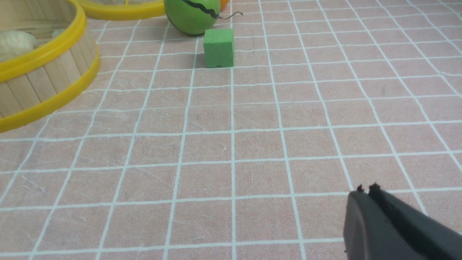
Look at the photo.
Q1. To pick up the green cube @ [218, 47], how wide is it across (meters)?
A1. 0.036 meters

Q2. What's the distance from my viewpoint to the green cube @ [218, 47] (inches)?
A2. 15.3 inches

